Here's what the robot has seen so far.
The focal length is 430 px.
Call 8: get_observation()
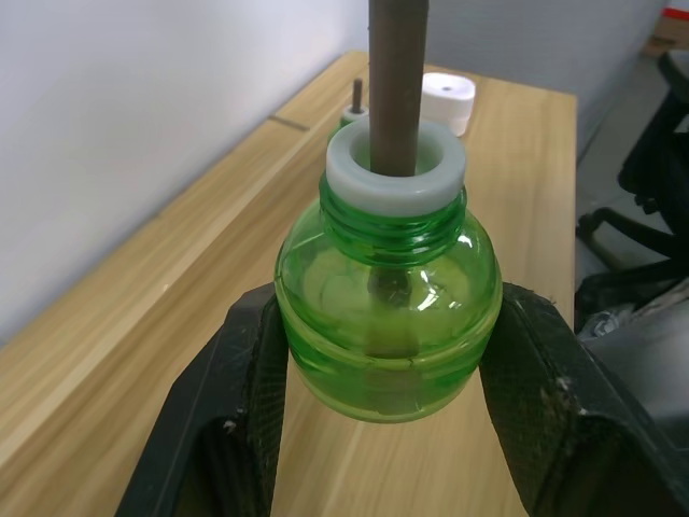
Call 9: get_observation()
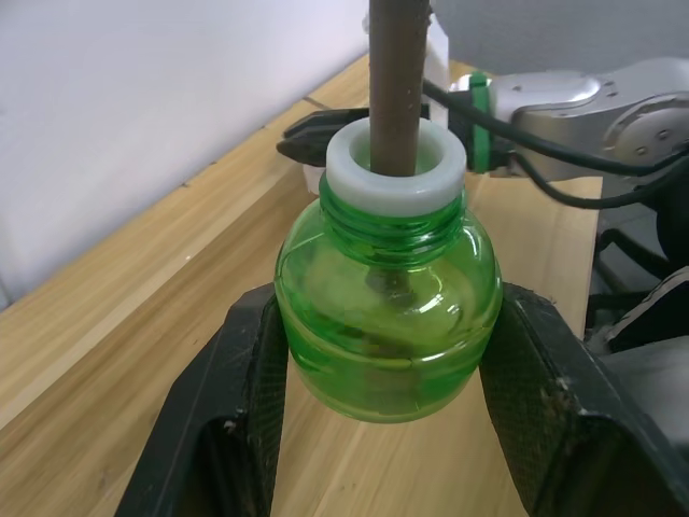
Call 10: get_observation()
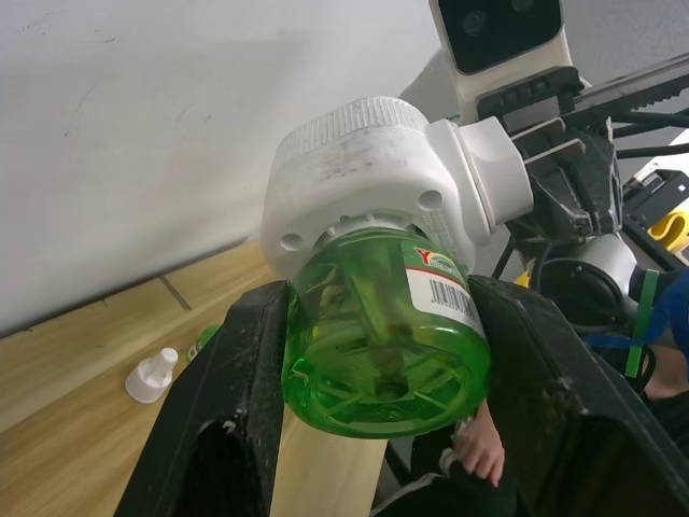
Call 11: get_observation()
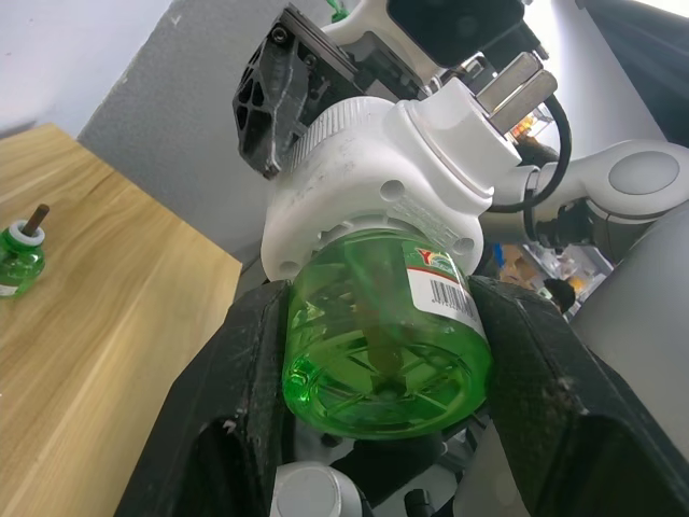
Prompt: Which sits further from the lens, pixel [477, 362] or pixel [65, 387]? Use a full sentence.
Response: Between pixel [65, 387] and pixel [477, 362], the more distant from the lens is pixel [65, 387].

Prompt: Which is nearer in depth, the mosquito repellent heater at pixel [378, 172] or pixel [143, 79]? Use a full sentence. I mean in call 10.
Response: Between the mosquito repellent heater at pixel [378, 172] and pixel [143, 79], the one that comes first in depth is the mosquito repellent heater at pixel [378, 172].

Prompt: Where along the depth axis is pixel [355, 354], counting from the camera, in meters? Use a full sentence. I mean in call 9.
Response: Pixel [355, 354] has a depth from the camera of 0.07 metres.

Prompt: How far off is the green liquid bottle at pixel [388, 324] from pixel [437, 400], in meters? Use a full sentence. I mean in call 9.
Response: As the crow flies, pixel [437, 400] to the green liquid bottle at pixel [388, 324] is 0.02 metres.

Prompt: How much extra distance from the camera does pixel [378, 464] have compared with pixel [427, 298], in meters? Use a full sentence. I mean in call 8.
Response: Pixel [378, 464] sits deeper in the scene than pixel [427, 298], by 0.12 metres.

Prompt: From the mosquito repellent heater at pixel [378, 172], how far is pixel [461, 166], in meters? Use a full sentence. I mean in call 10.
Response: As the crow flies, the mosquito repellent heater at pixel [378, 172] to pixel [461, 166] is 0.03 metres.

